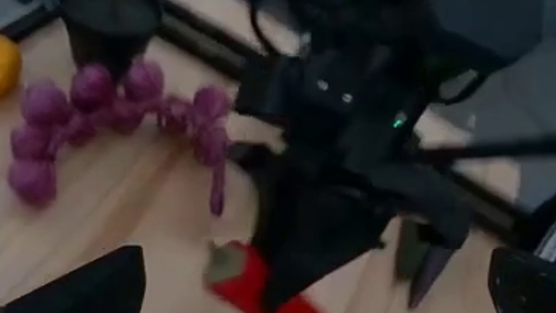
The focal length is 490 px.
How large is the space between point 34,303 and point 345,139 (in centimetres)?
21.3

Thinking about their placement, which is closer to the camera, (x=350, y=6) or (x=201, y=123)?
(x=350, y=6)

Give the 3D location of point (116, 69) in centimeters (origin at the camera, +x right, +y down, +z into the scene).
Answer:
(-19.7, -10.5, 60.4)

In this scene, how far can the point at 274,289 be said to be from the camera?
286 millimetres

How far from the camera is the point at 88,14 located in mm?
583

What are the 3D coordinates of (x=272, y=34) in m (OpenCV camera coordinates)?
(-0.009, -0.207, 0.853)

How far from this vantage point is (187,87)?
703mm

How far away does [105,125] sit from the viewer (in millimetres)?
588

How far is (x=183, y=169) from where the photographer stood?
0.60 meters

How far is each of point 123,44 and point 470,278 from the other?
1.754 ft

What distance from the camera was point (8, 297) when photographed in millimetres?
442

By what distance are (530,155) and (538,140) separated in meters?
0.02

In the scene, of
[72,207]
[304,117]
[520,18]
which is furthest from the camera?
[72,207]

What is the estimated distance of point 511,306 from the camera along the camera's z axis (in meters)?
0.10

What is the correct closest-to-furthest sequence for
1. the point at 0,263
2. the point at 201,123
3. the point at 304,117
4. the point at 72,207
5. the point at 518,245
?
the point at 304,117
the point at 0,263
the point at 72,207
the point at 201,123
the point at 518,245

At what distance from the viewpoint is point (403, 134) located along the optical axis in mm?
289

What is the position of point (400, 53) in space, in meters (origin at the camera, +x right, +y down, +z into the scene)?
(0.071, -0.059, 0.288)

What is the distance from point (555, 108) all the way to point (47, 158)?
117.61 inches

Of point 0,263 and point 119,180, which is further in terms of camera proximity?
point 119,180

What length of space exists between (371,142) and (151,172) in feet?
1.22

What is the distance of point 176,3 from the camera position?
31.32 inches

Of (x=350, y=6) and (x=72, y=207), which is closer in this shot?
(x=350, y=6)

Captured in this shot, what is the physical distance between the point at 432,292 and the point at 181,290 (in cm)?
32.0
